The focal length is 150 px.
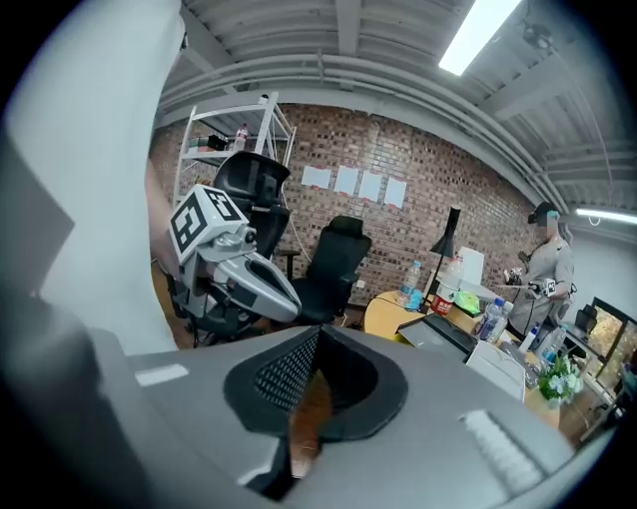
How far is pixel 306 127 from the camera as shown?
53.27 inches

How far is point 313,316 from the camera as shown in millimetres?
937

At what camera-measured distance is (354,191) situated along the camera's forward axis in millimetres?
1489

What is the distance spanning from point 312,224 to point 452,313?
143.7cm

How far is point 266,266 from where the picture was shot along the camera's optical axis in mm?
202

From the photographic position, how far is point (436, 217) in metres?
1.412

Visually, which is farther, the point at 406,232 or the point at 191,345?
the point at 406,232

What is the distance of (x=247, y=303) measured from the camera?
153 millimetres

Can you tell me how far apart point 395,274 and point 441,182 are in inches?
47.06

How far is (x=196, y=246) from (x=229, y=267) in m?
0.042

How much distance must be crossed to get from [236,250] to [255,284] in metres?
0.057

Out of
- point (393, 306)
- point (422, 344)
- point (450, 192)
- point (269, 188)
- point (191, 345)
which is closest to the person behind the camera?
point (422, 344)

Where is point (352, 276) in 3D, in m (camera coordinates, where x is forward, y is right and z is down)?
(0.948, 0.220, 0.144)

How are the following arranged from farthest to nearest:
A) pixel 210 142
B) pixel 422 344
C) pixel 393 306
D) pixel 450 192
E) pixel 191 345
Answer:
pixel 450 192 > pixel 210 142 > pixel 191 345 > pixel 393 306 > pixel 422 344

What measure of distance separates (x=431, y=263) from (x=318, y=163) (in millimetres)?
1728

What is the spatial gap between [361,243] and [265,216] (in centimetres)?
86.5

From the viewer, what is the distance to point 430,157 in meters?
1.255

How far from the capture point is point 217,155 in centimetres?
96.5

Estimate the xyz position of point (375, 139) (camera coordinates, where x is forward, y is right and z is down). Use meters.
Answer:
(1.308, 0.608, -1.222)

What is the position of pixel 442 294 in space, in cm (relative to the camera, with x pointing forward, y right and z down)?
(52.3, 52.5, 17.4)

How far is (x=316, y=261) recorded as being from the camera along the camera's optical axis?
55.97 inches

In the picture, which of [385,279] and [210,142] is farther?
[385,279]

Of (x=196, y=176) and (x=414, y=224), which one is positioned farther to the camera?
(x=196, y=176)
